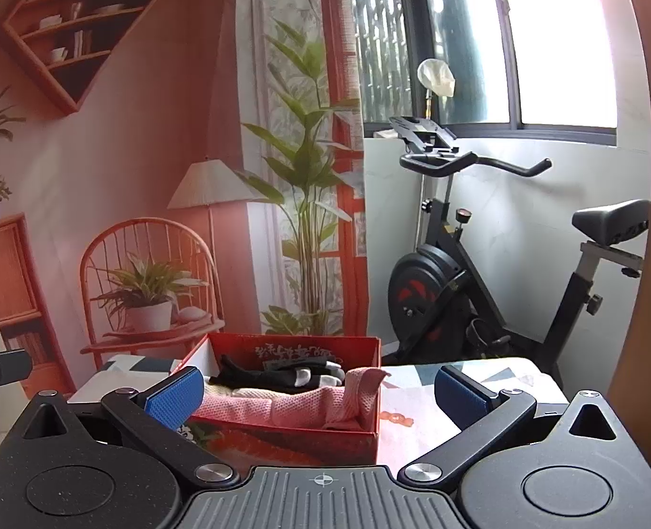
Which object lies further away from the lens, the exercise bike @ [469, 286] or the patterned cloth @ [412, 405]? The exercise bike
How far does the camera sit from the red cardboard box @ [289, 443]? 37.5 centimetres
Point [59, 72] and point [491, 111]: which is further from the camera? Point [491, 111]
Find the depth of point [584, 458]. 5.0 centimetres
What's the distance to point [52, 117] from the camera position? 69.8 centimetres
